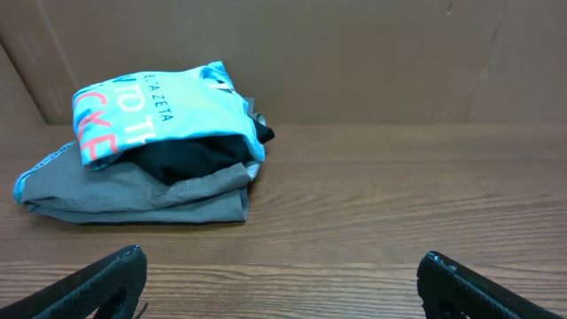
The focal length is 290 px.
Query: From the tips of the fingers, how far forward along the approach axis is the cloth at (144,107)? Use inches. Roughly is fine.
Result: 11 in.
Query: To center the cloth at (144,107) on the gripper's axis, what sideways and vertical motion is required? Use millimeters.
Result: Left by 177 mm, then down by 27 mm.
